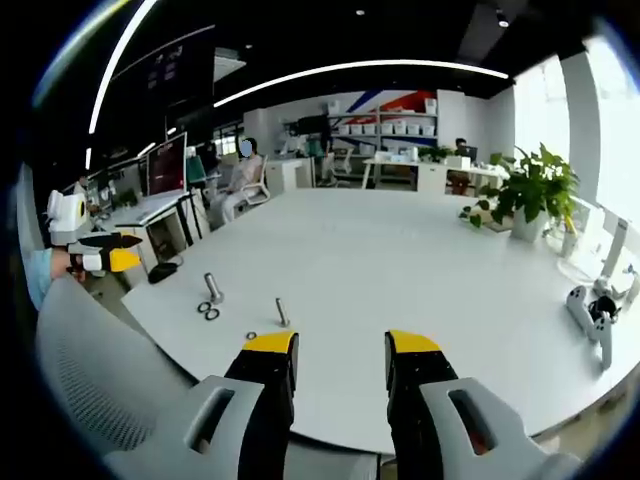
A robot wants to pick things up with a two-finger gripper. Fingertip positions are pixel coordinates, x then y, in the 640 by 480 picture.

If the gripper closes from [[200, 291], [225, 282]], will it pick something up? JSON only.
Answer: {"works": true}

